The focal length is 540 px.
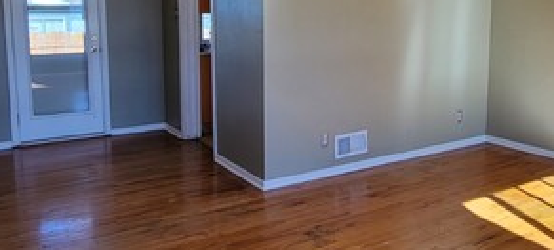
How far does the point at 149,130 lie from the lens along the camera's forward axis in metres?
5.91

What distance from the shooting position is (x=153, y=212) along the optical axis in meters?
3.68

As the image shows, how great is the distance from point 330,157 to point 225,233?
1.31m

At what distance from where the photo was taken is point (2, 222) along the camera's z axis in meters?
3.55

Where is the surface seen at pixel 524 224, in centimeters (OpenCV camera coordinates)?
(155, 61, 340)

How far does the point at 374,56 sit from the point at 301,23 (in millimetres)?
772

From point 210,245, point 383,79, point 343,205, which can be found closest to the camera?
point 210,245

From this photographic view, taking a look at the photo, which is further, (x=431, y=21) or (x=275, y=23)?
(x=431, y=21)

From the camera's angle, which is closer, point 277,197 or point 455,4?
point 277,197

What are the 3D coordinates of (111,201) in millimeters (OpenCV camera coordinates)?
(-1160, 520, 3887)

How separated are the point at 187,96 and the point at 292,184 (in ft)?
5.82

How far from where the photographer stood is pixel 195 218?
3.58 metres

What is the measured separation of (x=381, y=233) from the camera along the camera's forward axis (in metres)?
3.31

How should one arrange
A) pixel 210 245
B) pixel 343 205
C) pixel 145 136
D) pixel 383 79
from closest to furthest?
pixel 210 245 < pixel 343 205 < pixel 383 79 < pixel 145 136

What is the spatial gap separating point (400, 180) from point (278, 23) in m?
1.56

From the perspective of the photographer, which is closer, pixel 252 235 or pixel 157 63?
pixel 252 235

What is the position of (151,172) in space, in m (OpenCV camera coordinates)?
(-1.03, 0.38, 4.51)

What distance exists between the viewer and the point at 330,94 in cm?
423

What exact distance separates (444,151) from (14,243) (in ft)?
11.7

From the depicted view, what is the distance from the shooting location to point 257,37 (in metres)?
3.88

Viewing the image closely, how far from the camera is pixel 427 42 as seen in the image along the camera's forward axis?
4.68 m

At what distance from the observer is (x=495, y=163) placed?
465 centimetres

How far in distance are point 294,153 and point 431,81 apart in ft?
5.03
